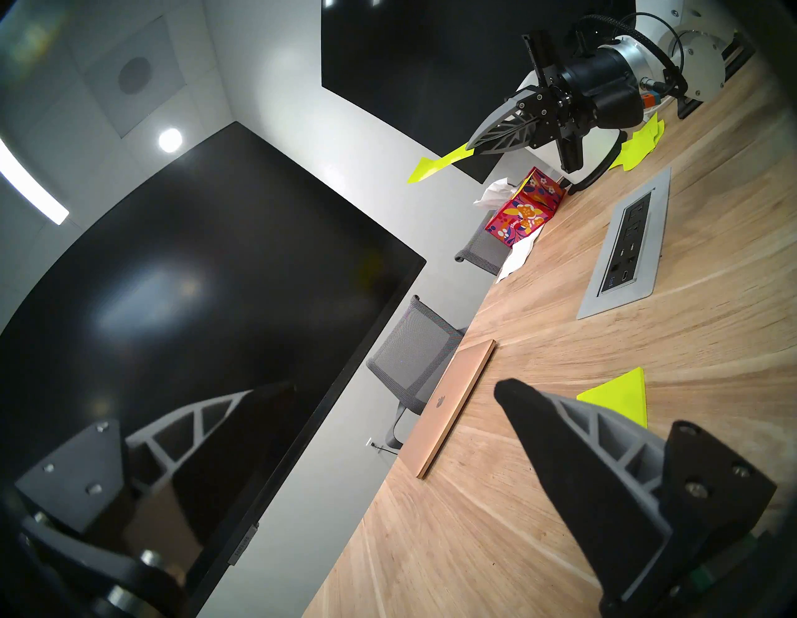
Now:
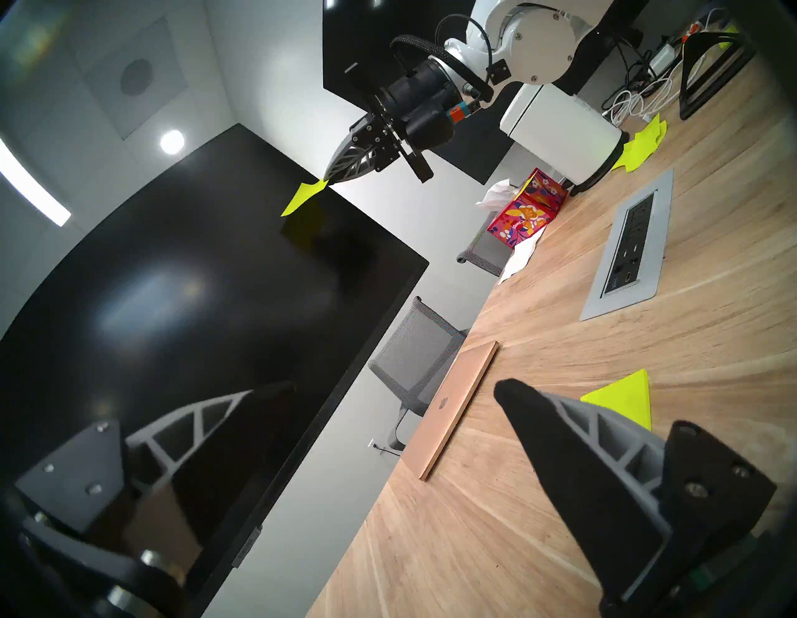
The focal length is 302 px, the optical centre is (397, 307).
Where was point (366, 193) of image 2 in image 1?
[366, 193]
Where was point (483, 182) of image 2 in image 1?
[482, 181]
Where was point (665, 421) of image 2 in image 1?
[662, 420]
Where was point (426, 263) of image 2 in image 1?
[423, 262]
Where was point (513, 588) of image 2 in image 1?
[509, 586]
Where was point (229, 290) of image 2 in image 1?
[226, 287]
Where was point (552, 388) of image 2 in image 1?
[548, 387]
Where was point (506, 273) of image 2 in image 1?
[504, 272]
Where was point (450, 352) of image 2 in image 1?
[448, 350]
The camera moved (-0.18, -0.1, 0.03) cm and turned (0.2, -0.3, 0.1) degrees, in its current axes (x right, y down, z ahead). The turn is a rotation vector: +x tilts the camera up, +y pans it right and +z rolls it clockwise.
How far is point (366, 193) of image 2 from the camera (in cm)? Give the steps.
Match in image 1: (366, 193)
Lens distortion: small
With the camera's turn undone = (366, 193) rotated by (-0.2, 0.3, -0.1) degrees = (367, 194)
Parallax in x = 367 - 366 = 1 px, too small to triangulate
Estimated depth ≈ 216.9 cm
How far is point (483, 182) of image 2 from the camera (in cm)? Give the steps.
Match in image 1: (482, 181)
Lens distortion: small
With the camera's turn undone = (482, 181) rotated by (-0.2, 0.3, -0.1) degrees = (483, 182)
Parallax in x = 483 - 483 = 0 px, too small to triangulate
Estimated depth ≈ 137.3 cm
